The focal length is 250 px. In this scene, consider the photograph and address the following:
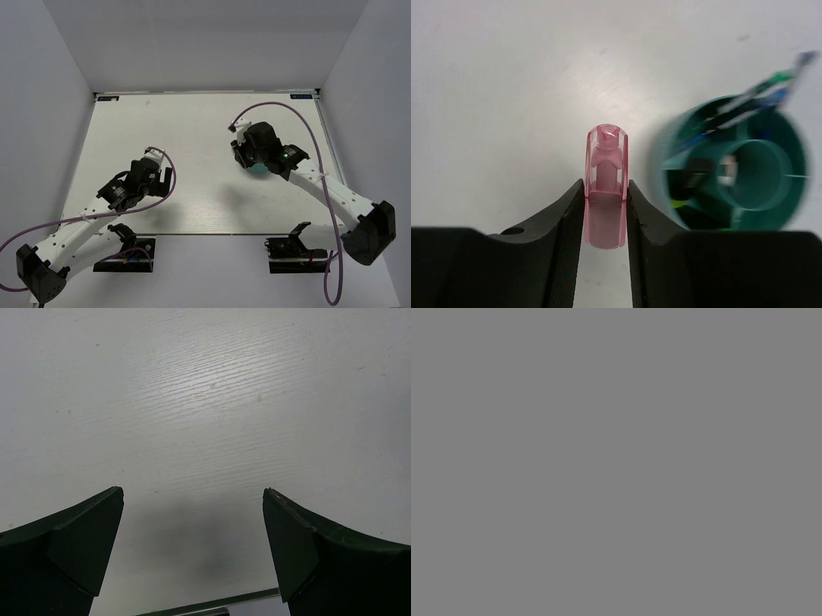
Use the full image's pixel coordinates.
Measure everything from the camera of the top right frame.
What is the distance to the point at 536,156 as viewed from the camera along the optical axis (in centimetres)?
31.8

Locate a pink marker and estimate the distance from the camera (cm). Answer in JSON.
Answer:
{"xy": [606, 186], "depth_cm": 14.3}

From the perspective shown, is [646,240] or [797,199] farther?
[797,199]

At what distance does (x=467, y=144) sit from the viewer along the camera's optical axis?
31.0cm

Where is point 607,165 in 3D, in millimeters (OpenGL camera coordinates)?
(-5, -4, -139)

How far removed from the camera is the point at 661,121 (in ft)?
1.081

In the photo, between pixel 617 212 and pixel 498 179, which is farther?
pixel 498 179

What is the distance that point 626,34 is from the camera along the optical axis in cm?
32.3

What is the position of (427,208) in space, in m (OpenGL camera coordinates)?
(-0.235, -0.063, -0.309)

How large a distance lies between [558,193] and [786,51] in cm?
36.1

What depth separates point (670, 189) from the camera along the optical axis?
25.0 cm

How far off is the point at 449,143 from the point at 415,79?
86 mm

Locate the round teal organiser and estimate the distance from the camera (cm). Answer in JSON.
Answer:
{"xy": [732, 166], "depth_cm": 24.9}

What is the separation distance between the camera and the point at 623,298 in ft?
1.089

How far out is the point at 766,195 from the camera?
23.0 centimetres

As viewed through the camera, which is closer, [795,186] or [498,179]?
[795,186]

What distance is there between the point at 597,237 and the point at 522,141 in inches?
8.10

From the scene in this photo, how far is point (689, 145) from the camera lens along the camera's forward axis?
260mm

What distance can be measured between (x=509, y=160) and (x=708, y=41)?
0.994 feet
